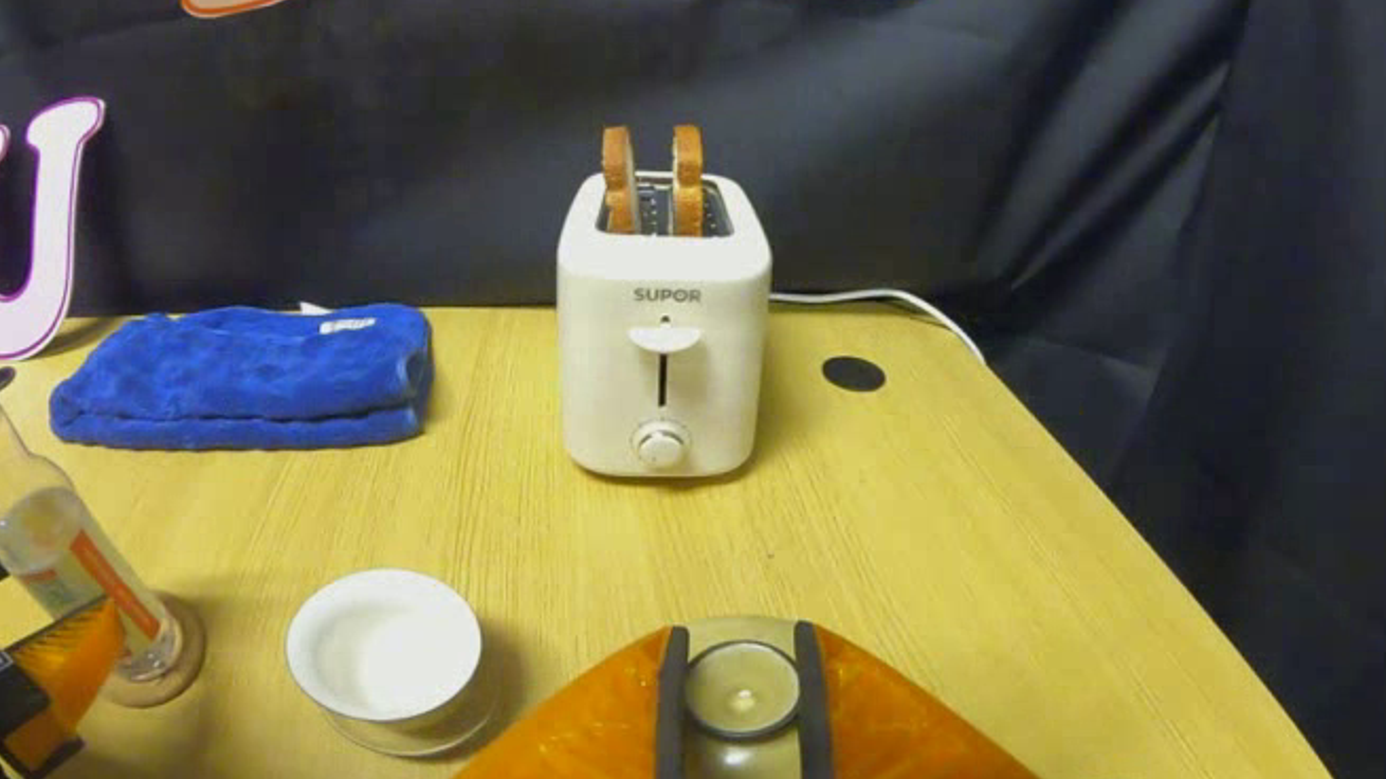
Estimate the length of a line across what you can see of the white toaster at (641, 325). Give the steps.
Actual span: about 11.9 cm
Endpoints: (557, 325), (764, 325)
Apparent span = 764 - 557 = 207 px
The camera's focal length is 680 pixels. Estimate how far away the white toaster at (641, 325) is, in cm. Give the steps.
Depth = focal length * actual span / apparent span = 680 * 11.9 / 207 = 39.1 cm
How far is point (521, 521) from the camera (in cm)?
38.8
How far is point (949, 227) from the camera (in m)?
0.63
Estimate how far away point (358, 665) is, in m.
0.23
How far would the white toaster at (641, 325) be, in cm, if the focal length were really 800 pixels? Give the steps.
Depth = focal length * actual span / apparent span = 800 * 11.9 / 207 = 46.0 cm
